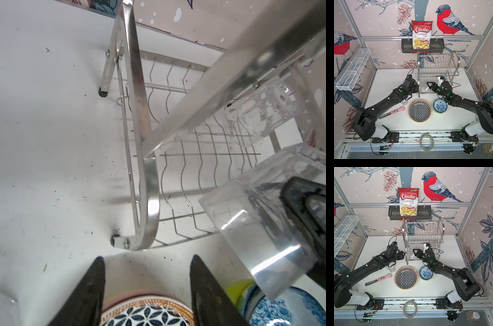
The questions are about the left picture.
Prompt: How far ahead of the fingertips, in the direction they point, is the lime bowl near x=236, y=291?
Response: 89 millimeters

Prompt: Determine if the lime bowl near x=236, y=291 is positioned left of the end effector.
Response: no

